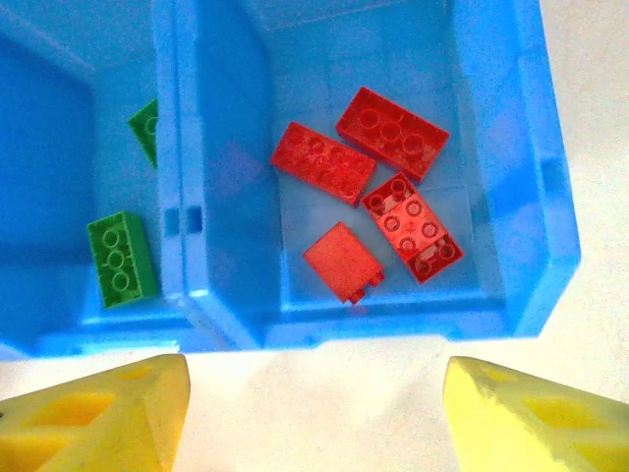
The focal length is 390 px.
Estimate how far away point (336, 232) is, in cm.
23.0
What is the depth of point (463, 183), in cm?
24.8
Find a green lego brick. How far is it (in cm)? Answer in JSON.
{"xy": [116, 236], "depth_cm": 28.1}
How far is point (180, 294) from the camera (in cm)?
16.4
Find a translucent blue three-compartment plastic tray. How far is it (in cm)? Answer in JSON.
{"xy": [232, 69], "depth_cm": 21.4}
